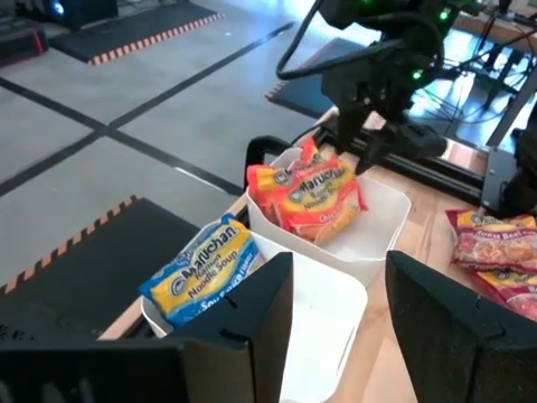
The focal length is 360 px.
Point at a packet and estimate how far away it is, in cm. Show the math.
Position in the image: (220, 258)
Opposite edges: (159, 309), (249, 232)
Size in pixels = sqrt((249 - 159)^2 + (309 - 232)^2) = 118 px
Physical size: about 12.4 cm
Distance from the camera = focal length * physical size / size in pixels = 360 * 12.4 / 118 = 37.8 cm
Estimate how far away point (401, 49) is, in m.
0.360
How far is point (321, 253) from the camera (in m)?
0.447
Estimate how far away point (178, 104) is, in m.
2.251
